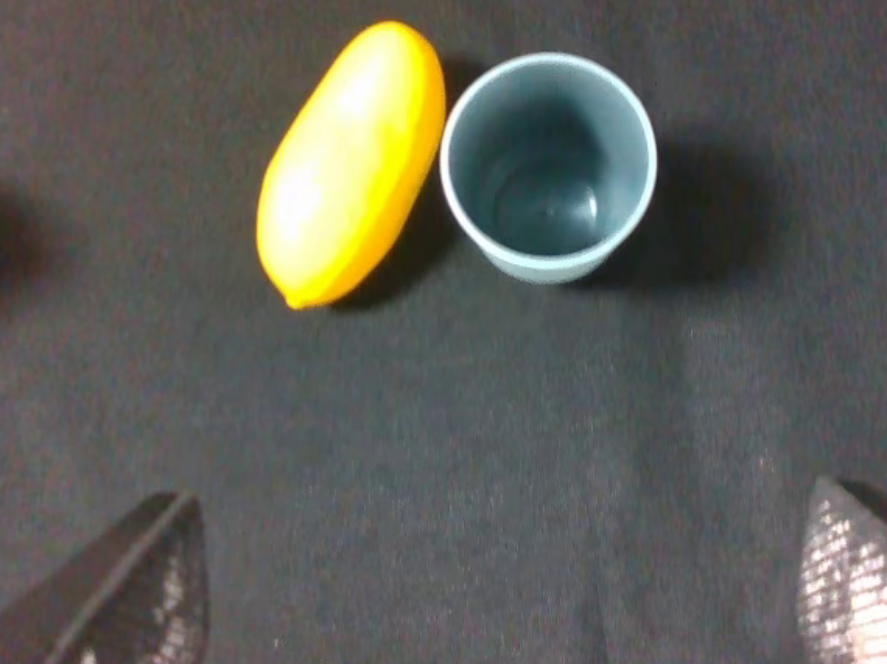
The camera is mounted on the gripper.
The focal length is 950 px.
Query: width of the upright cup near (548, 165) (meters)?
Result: 0.073 m
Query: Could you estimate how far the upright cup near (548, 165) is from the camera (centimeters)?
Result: 42.2 cm
